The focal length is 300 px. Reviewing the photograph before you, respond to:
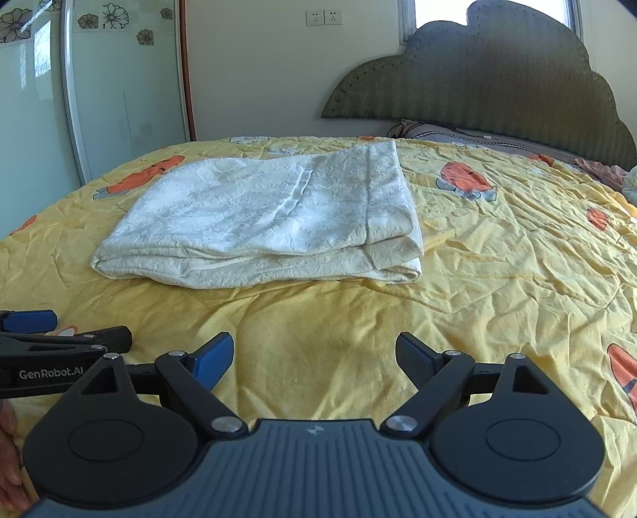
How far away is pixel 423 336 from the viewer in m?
0.18

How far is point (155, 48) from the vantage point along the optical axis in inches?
38.92

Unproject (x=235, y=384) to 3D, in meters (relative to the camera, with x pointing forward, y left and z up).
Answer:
(0.150, 0.043, -0.064)

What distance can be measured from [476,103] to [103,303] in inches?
62.00

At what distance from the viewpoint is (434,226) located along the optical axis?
28.6 cm

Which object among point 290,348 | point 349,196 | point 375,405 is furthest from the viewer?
point 349,196

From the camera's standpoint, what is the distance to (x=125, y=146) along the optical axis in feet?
3.24

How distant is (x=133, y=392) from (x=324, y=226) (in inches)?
7.49

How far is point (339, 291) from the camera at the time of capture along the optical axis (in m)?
0.22

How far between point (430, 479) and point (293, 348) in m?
0.14

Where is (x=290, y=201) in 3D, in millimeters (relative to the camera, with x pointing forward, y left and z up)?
(280, 24, 62)

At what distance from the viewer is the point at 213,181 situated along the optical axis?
1.092 ft

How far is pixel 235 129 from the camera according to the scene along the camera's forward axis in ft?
4.76

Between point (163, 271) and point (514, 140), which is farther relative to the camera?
point (514, 140)

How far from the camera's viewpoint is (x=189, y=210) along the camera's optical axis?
0.28 metres

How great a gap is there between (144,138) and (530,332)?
1.45m

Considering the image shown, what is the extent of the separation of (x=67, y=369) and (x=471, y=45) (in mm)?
1649

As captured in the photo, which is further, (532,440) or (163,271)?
(163,271)

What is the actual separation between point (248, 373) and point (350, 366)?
0.06m

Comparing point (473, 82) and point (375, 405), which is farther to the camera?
point (473, 82)

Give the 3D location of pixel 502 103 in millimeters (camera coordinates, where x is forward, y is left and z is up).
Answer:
(1099, -932, 810)

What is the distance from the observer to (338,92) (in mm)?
1245

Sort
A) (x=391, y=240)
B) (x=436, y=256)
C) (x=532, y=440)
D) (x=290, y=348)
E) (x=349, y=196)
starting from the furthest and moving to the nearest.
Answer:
(x=349, y=196), (x=436, y=256), (x=391, y=240), (x=290, y=348), (x=532, y=440)
